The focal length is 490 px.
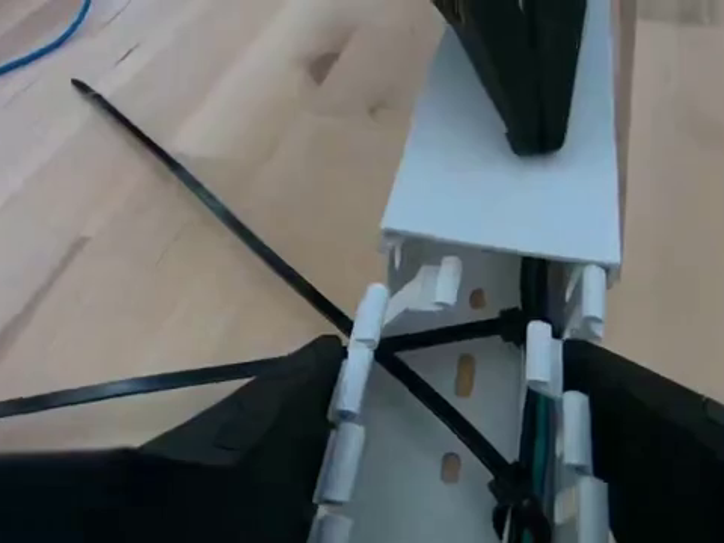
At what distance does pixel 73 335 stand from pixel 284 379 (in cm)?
9.2

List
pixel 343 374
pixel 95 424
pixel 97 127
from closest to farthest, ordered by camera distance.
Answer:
pixel 343 374
pixel 95 424
pixel 97 127

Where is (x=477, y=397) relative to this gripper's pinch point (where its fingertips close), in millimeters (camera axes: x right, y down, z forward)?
(8, 12, 13)

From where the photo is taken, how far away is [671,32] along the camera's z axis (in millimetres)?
200

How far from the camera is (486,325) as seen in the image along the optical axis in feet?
0.411

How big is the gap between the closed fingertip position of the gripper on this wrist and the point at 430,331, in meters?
0.020

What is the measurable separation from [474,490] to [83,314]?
119 millimetres

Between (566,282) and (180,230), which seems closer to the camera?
(566,282)

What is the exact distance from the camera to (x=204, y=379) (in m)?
0.129

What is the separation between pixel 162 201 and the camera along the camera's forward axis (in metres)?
0.173

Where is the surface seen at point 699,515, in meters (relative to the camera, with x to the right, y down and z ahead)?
(0.044, 0.032, 0.059)

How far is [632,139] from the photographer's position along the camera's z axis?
16.8cm

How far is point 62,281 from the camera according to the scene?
158mm

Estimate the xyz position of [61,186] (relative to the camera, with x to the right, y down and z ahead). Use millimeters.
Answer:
(-105, -30, 182)

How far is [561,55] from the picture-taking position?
0.358 ft

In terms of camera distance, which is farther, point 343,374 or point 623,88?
point 623,88

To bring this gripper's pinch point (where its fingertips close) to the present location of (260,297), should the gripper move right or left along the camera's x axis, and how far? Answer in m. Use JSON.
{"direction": "left", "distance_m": 0.050}

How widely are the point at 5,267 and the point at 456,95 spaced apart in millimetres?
147

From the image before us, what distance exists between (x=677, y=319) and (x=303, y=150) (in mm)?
134

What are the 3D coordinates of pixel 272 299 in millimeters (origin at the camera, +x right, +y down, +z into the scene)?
(-25, 8, 142)

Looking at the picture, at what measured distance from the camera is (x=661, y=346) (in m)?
0.124

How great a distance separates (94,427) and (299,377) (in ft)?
0.246

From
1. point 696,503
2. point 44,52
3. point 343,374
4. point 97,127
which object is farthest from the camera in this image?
point 44,52

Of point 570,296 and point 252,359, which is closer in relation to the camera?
point 570,296

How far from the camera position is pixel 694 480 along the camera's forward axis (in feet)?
0.196

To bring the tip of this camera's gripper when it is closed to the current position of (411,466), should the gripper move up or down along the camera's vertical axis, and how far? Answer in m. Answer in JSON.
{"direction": "down", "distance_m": 0.026}

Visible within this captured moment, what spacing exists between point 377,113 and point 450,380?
110mm
